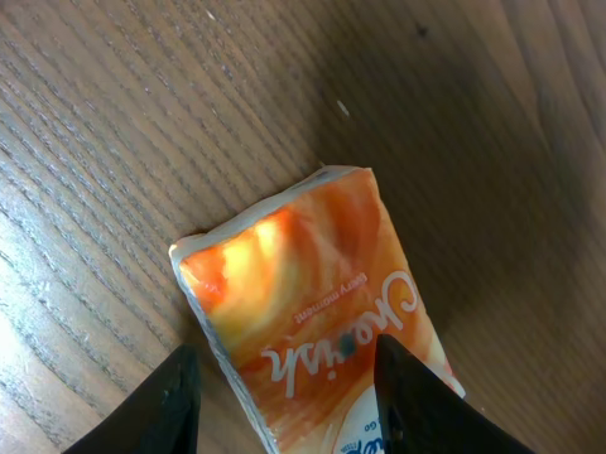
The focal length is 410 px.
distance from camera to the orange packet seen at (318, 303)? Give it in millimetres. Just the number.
95
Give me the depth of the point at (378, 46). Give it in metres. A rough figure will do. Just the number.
0.12
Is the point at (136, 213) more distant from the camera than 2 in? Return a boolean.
True
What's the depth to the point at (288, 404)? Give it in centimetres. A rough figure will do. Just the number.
9
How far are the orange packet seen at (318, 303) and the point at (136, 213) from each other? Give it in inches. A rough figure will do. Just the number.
2
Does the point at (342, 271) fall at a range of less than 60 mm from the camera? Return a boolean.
False
